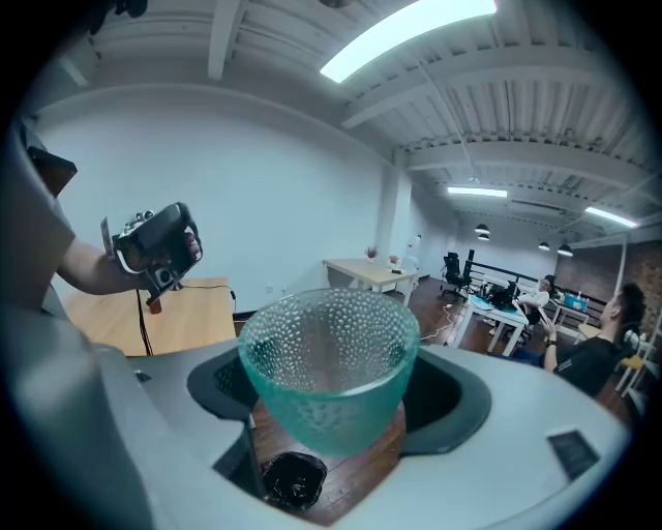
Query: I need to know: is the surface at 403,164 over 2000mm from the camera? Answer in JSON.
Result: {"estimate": true}
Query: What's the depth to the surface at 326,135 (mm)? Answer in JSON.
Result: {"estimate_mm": 1740}
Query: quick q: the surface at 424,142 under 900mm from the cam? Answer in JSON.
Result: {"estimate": false}
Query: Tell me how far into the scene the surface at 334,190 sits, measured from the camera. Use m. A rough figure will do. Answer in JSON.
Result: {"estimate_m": 2.05}
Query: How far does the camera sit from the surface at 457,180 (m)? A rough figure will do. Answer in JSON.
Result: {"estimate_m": 2.97}
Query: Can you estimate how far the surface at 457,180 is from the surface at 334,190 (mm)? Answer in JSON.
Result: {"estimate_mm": 3375}
